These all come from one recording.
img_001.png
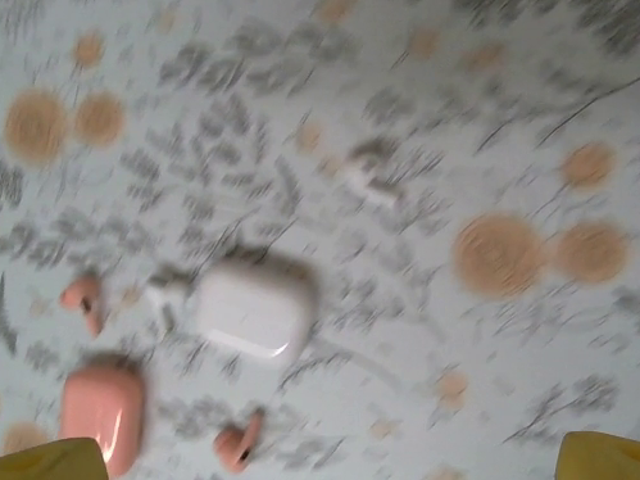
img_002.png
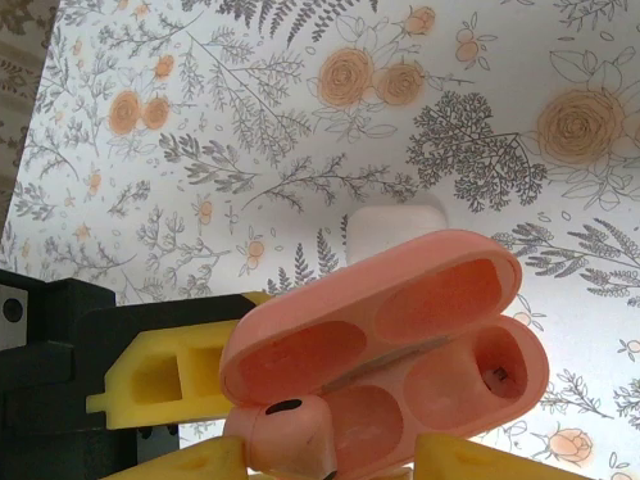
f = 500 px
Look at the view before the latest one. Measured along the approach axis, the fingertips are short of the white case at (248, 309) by 14.6 cm.
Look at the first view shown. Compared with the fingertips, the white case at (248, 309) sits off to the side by 3.8 cm left.
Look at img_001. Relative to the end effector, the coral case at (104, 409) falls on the left.
